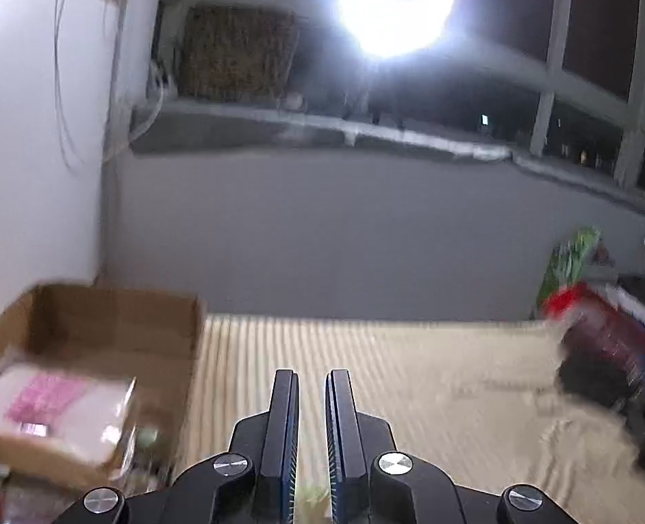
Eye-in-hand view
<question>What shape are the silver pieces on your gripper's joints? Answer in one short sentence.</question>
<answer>They are round.</answer>
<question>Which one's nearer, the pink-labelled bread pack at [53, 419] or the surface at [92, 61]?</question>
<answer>pink-labelled bread pack at [53, 419]</answer>
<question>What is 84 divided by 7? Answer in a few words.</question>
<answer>It's 12.</answer>
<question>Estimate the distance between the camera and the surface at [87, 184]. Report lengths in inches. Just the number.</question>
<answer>23.9</answer>
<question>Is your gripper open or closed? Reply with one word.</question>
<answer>Open</answer>
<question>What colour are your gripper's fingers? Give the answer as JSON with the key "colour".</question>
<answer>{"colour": "black"}</answer>
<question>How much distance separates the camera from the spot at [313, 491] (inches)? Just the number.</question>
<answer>10.2</answer>
